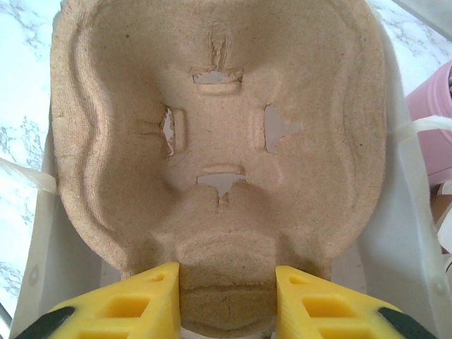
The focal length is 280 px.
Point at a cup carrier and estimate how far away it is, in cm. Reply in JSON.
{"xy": [219, 141], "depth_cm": 12.3}
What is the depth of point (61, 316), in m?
0.060
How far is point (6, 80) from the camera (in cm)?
39.1
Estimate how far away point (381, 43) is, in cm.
8.8
